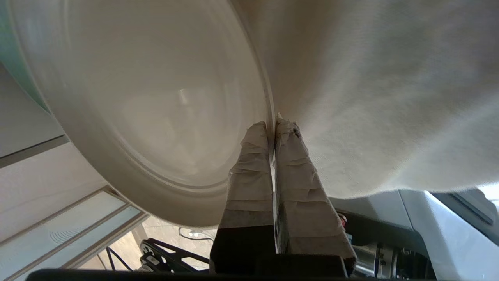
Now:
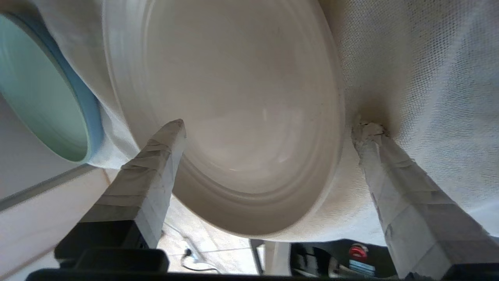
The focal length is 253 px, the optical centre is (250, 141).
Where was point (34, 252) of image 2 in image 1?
[40, 215]
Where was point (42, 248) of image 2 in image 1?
[48, 213]
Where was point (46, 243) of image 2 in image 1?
[51, 208]
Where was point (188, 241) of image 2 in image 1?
hidden
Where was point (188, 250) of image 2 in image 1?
hidden
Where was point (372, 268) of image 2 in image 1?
[352, 238]
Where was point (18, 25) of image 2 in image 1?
out of view
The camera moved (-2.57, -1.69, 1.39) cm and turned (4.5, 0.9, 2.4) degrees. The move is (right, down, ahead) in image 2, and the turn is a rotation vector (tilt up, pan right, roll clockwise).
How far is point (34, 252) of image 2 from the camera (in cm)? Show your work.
Same point in image 1: (40, 215)
Lens distortion: small
Corrected for the turn = (40, 215) rotated by (-4.5, -0.9, -2.4) degrees = (31, 248)
Disparity in y = 248 − 252 = -4 px, too small to triangulate
Depth ≈ 132.6 cm
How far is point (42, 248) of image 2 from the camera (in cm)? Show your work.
Same point in image 1: (48, 213)
Lens distortion: small
Corrected for the turn = (48, 213) rotated by (-4.5, -0.9, -2.4) degrees = (39, 245)
Disparity in x = 39 − 42 = -3 px, too small to triangulate
Depth ≈ 136.0 cm
